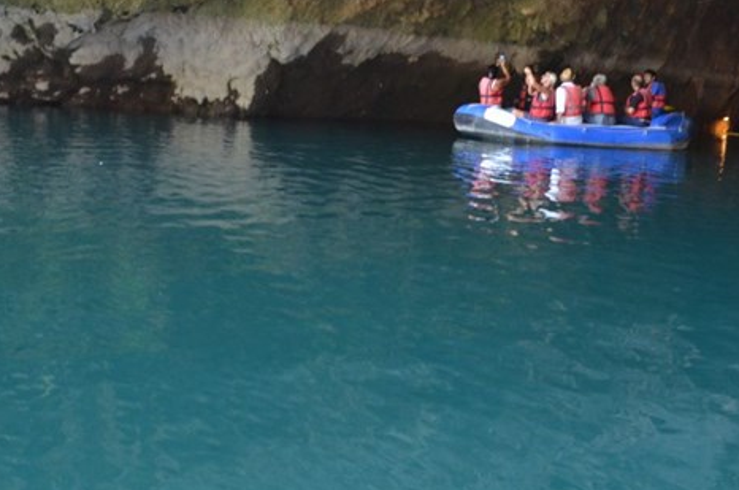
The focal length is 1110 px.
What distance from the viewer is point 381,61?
2004 cm

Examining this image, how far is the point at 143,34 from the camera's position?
63.2 feet

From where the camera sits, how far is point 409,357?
5498 millimetres

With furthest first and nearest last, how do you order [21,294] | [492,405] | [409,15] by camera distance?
[409,15] → [21,294] → [492,405]

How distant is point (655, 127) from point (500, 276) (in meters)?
11.4

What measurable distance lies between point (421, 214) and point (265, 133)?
7.63 m

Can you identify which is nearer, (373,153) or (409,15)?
(373,153)

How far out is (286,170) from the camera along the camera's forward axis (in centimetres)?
1275

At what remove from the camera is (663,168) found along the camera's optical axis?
15486mm

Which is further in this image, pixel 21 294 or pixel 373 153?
pixel 373 153

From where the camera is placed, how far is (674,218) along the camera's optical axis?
10517 millimetres

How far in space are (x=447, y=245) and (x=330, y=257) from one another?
109 centimetres

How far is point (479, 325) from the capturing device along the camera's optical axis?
6.12m

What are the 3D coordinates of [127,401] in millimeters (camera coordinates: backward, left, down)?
(-4739, 970, 640)

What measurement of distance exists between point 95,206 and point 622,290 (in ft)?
14.7

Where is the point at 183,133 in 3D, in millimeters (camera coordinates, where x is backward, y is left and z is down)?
(-16391, 2605, -1583)

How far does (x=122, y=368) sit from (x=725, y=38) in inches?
770

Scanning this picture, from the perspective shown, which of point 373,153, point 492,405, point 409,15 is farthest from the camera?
point 409,15

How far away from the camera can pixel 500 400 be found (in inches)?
192

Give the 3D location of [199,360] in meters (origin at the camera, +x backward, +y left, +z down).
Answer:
(-5.34, 0.78, 0.54)

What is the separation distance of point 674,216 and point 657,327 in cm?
464

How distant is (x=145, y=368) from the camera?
5199 millimetres

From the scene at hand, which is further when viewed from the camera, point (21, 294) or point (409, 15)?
point (409, 15)
